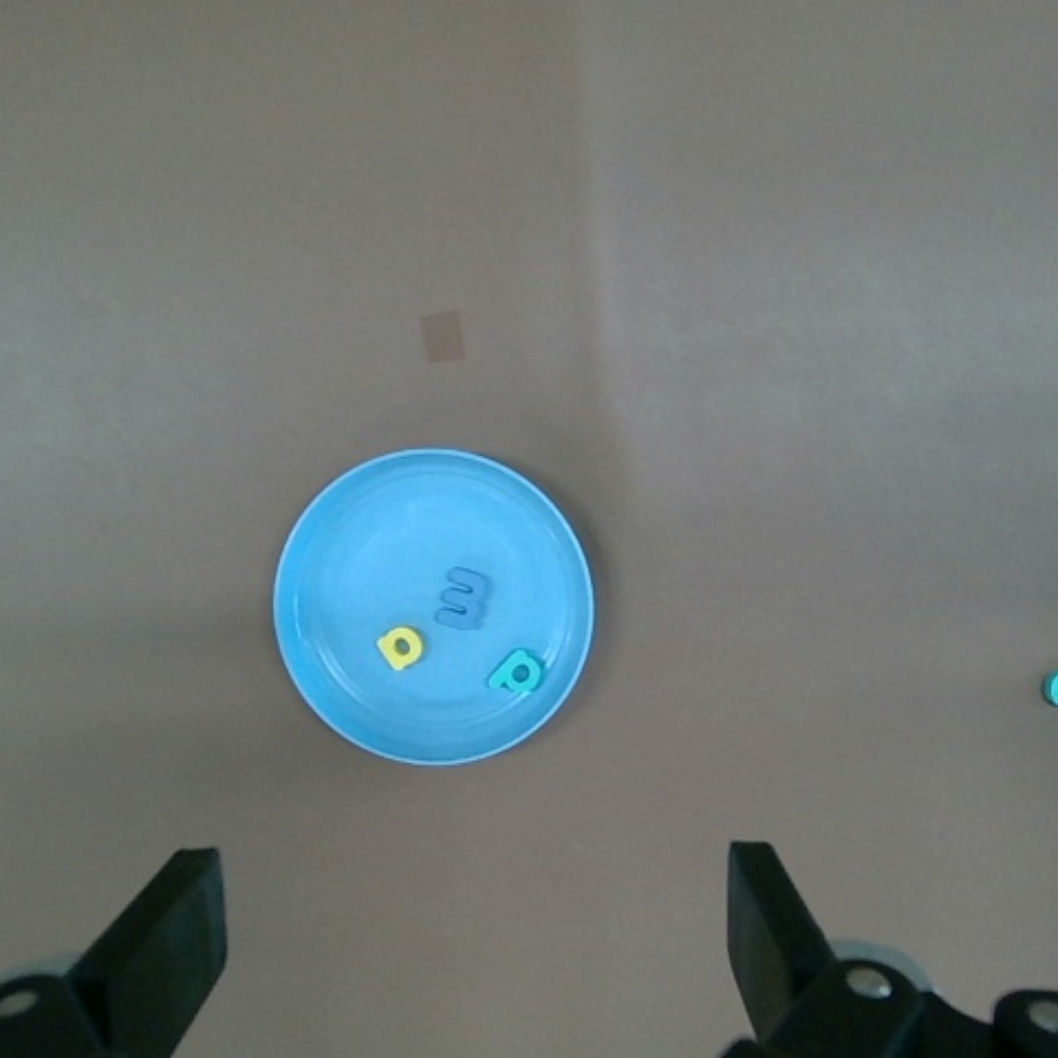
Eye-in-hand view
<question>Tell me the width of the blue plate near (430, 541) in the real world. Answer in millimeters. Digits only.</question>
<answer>198</answer>
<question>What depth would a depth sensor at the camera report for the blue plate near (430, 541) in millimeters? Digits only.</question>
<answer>542</answer>
